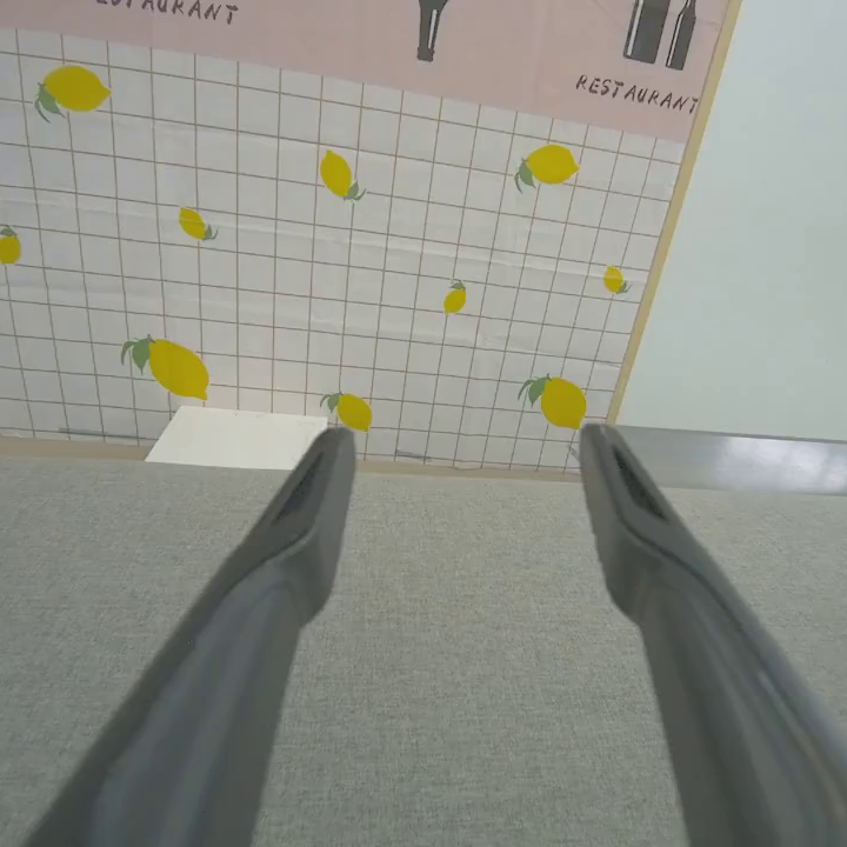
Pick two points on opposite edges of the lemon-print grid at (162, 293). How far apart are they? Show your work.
Physical size ≈ 54.0 cm
Edge pixels: (145, 440), (190, 57)
Size in pixels = √((190 - 145)² + (440 - 57)²) = 386 px
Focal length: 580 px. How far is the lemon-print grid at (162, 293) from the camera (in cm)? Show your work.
Depth = focal length · physical size / size in pixels = 580 · 54.0 / 386 = 81.1 cm
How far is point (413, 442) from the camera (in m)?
0.950
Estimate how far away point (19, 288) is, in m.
0.764
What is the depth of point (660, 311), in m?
1.095
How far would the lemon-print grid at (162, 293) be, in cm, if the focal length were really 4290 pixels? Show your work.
Depth = focal length · physical size / size in pixels = 4290 · 54.0 / 386 = 600.2 cm
